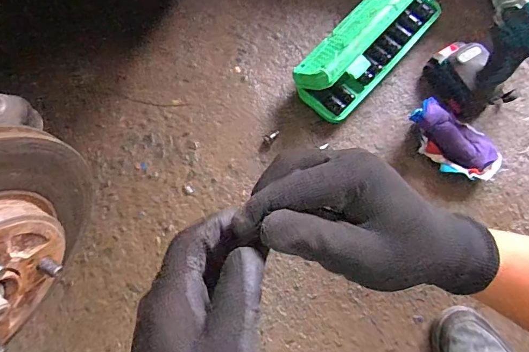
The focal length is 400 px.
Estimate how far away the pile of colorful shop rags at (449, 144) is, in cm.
61.7
